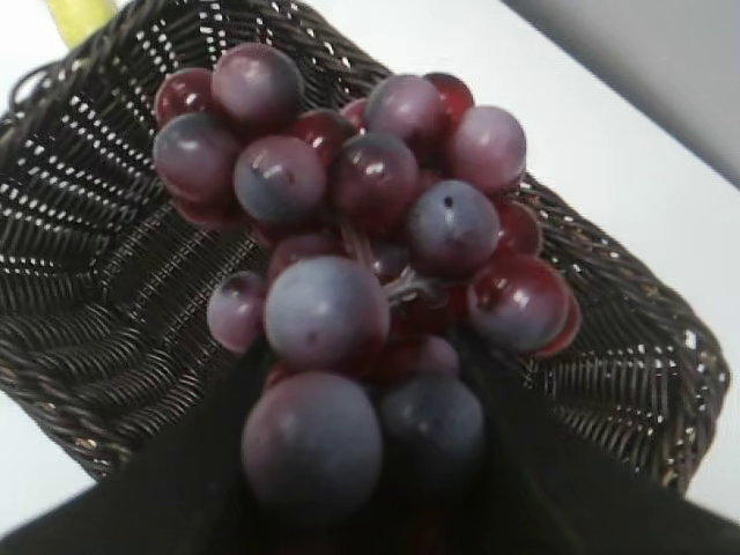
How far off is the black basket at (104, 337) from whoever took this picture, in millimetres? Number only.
301
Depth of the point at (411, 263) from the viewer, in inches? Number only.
4.4
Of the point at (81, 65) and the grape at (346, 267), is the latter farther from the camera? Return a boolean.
false
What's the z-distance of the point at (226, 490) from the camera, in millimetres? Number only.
68
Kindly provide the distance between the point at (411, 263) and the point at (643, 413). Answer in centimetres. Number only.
16.3
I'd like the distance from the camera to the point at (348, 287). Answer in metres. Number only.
0.089
